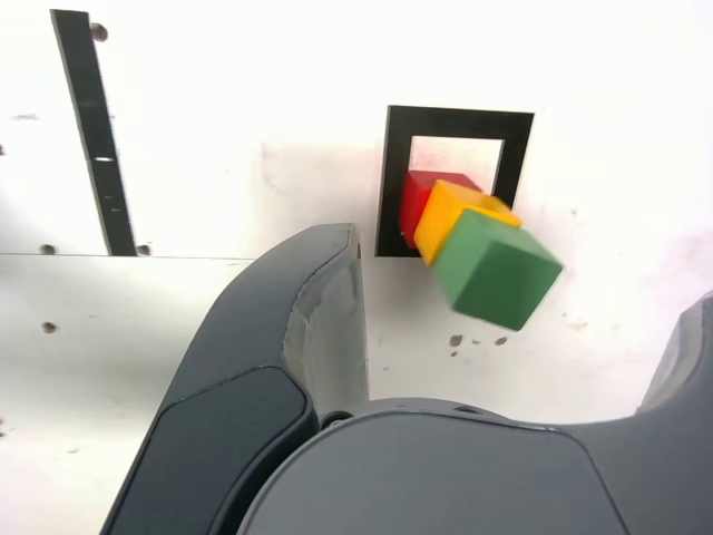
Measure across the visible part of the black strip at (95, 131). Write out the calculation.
Actual size ≈ 1.9 cm
Edges: (81, 135), (110, 128)
Size in the image = √((110 - 81)² + (135 - 128)²) = 30 px
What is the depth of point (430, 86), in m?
0.270
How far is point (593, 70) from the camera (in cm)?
27.2
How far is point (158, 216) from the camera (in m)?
0.295
